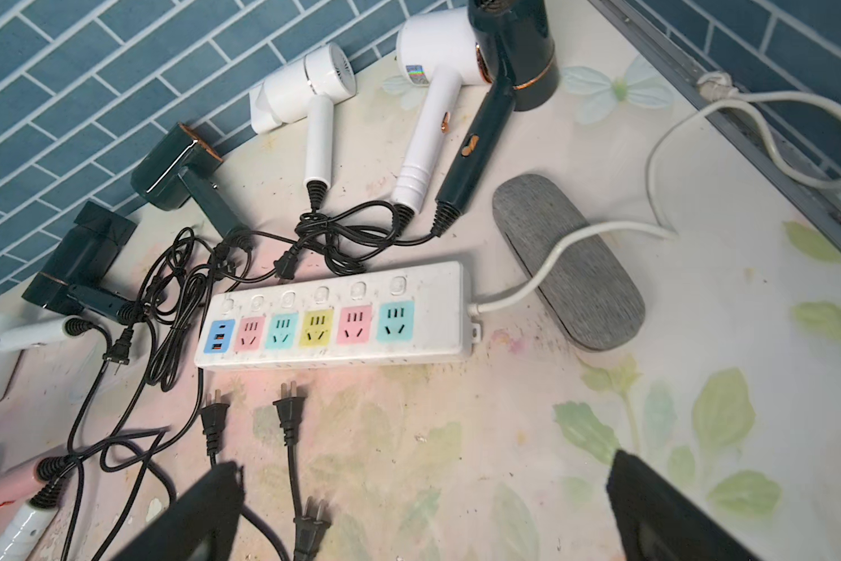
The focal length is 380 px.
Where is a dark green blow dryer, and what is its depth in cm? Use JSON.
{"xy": [506, 7], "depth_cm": 32.5}
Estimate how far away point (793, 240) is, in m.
0.273
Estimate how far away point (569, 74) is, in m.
0.409
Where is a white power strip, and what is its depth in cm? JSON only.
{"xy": [393, 316], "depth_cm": 33.3}
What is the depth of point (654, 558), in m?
0.079
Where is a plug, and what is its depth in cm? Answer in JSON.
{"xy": [288, 407], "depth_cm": 35.8}
